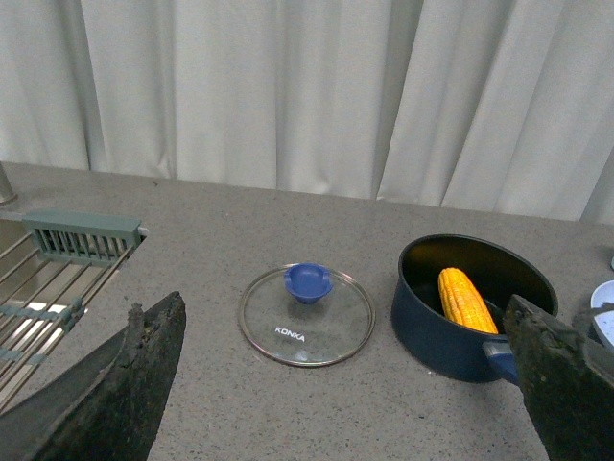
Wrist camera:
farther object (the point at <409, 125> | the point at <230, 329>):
The point at <409, 125>
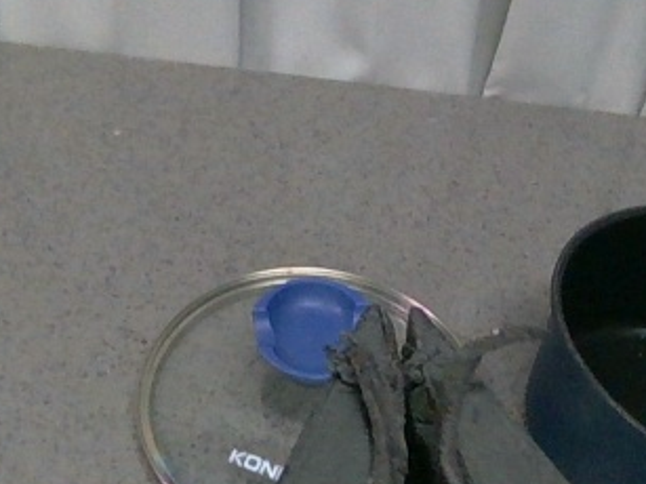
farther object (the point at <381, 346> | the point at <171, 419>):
The point at <171, 419>
